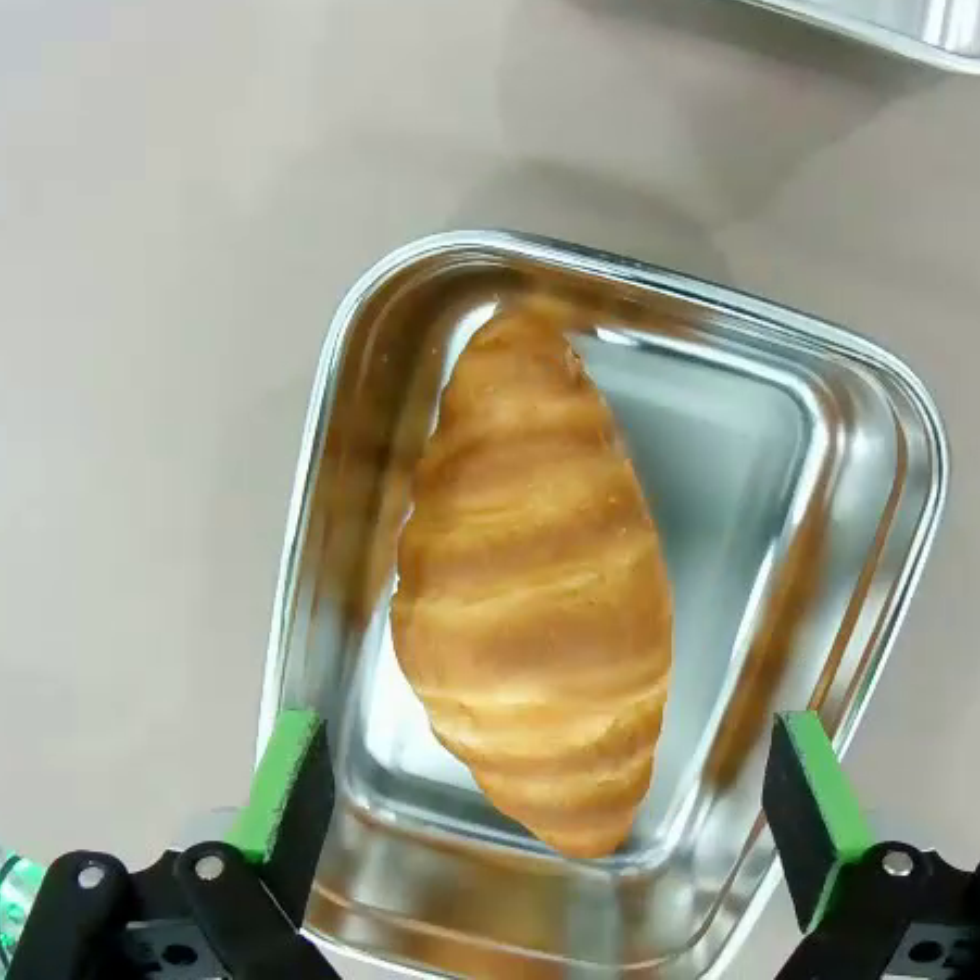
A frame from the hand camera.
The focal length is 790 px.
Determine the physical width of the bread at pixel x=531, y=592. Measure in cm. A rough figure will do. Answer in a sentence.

From the image, the width of the bread at pixel x=531, y=592 is estimated at 6 centimeters.

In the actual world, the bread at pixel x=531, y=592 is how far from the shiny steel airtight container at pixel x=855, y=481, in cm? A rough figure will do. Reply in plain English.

Straight-line distance, the bread at pixel x=531, y=592 to the shiny steel airtight container at pixel x=855, y=481: 8 centimeters.

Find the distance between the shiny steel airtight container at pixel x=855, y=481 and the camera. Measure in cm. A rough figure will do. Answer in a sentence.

The shiny steel airtight container at pixel x=855, y=481 sits 18 centimeters from the camera.

